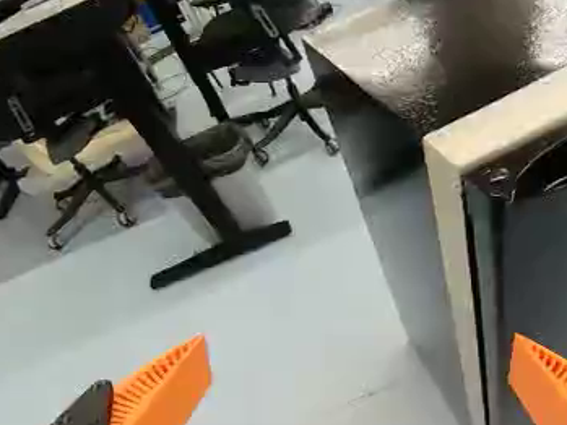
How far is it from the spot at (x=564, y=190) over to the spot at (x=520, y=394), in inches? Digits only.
5.2

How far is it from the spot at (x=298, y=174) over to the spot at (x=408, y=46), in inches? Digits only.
55.5

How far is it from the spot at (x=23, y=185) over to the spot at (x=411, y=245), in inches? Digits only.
122.0

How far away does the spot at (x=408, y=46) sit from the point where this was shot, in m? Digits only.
0.392

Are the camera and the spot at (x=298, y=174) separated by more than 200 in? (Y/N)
N.

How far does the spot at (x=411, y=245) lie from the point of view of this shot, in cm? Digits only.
43.8

